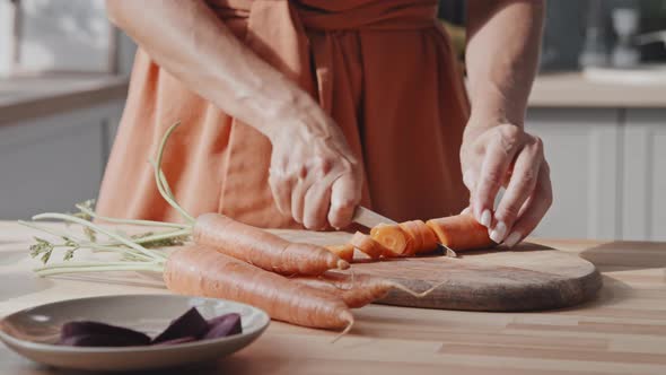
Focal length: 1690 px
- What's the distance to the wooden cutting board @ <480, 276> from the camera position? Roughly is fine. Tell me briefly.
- Maybe 150 centimetres.
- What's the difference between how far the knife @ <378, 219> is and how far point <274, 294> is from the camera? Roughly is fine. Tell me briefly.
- Something like 25 centimetres.
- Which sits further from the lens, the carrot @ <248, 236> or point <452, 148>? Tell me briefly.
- The more distant is point <452, 148>.
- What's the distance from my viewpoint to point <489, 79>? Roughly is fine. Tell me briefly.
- Roughly 187 centimetres from the viewpoint.
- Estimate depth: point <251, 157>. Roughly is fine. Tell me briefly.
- 186 centimetres from the camera.
